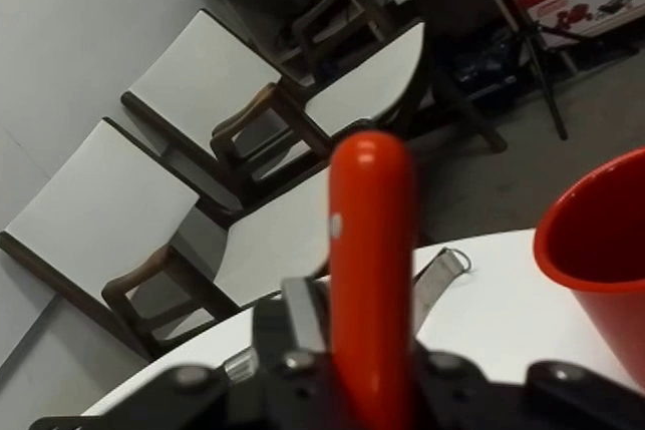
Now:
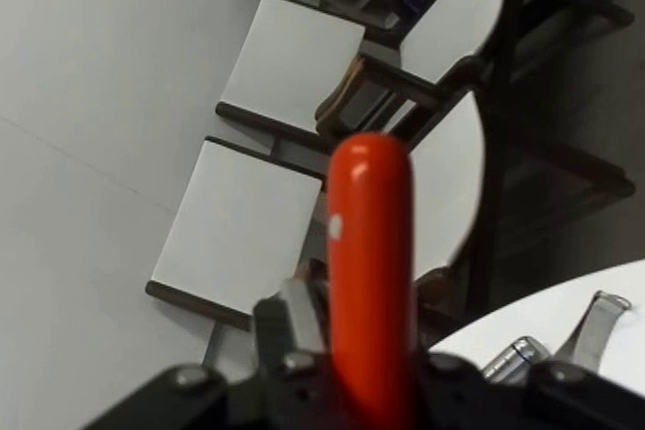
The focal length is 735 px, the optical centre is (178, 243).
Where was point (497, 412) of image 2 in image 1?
on the gripper
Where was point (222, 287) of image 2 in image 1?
[73, 261]
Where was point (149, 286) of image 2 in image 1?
[1, 237]
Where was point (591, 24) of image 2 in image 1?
[472, 142]
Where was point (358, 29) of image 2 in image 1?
[275, 73]
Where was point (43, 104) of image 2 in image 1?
out of view
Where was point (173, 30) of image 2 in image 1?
[104, 9]
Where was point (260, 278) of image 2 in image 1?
[113, 265]
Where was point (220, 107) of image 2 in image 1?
[126, 96]
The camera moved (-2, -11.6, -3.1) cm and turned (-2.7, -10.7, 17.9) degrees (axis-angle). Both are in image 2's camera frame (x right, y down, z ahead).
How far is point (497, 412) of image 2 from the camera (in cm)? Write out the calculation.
Same point in image 1: it moves with the camera, so can't triangulate
Estimated depth ≈ 10.8 cm
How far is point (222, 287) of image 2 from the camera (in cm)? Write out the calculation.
Same point in image 1: (73, 261)
Lens distortion: small
Corrected for the turn = (73, 261) rotated by (2.7, 10.7, -17.9) degrees = (214, 237)
Disparity in y = 237 - 287 = -50 px
Pixels from centre = 237 - 243 = -6 px
Depth = (focal length × move down - pixels from centre × move ahead) / disparity = (735 × (-11.6) - (-6) × (-3.1)) / (-50) = (-8526 - 18.6) / (-50) = -8544.6 / (-50) = 170.9 cm
